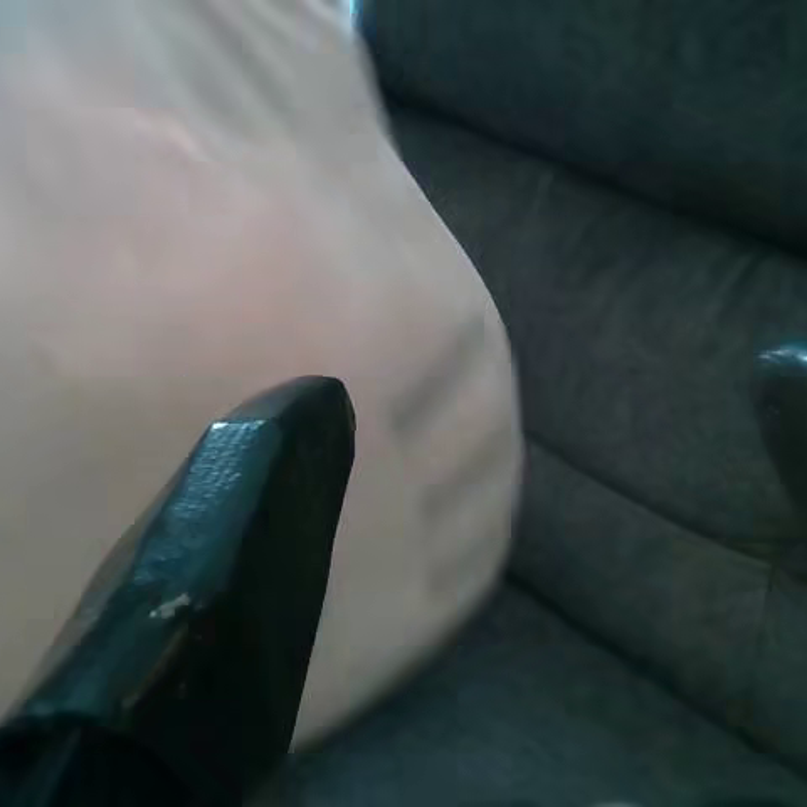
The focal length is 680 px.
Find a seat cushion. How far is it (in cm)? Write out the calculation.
Position in the image: (638, 310)
Edges: (592, 629), (735, 234)
Size in the image = sqrt((735 - 592)^2 + (629 - 234)^2) = 420 px
Actual size ≈ 29.4 cm
Distance = focal length * actual size / size in the image = 680 * 29.4 / 420 = 47.6 cm
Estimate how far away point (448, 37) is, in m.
0.505
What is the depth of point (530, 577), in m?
0.520
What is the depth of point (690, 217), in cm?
45.4
